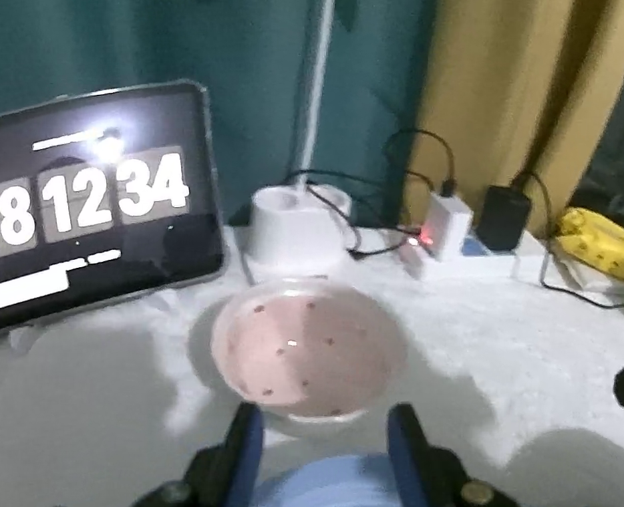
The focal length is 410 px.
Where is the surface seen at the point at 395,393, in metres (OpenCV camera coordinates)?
(0.061, 0.102, 0.285)

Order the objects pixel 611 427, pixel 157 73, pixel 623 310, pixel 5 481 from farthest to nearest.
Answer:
1. pixel 623 310
2. pixel 157 73
3. pixel 611 427
4. pixel 5 481

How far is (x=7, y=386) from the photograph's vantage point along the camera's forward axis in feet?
0.773

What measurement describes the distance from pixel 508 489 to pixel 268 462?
16.4cm

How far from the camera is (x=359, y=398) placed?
0.257 meters

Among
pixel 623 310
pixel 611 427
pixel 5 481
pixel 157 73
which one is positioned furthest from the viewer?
pixel 623 310

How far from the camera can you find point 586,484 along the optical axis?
218 mm

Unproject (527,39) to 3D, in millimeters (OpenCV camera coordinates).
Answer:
(196, -209, 309)

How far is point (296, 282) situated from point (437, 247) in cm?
16.9

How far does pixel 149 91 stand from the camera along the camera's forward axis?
0.316 metres

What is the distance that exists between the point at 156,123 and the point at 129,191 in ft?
0.203

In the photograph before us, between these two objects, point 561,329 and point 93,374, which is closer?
point 93,374

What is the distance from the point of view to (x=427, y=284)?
1.317 ft

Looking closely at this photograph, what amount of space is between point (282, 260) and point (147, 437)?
198 mm

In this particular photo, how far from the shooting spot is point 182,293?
34.7cm

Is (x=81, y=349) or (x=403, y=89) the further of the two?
(x=403, y=89)

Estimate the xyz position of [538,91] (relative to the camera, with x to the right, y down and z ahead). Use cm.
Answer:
(25.0, -19.2, 38.6)

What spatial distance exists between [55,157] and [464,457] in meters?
0.385

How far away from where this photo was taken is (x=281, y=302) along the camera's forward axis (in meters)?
0.292

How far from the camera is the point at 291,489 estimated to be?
7.23 inches

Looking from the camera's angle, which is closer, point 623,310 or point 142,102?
point 142,102

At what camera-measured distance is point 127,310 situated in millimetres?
321

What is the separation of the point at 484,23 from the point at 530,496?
1.316 feet
